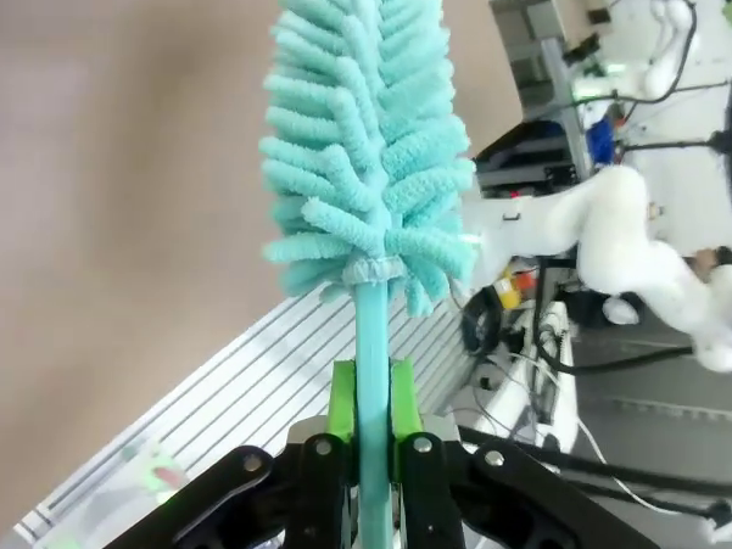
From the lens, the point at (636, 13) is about 209 cm away.
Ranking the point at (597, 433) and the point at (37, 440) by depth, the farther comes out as the point at (597, 433).
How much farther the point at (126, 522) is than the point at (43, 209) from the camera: 13 cm.
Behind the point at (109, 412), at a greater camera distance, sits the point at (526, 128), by 184 cm.
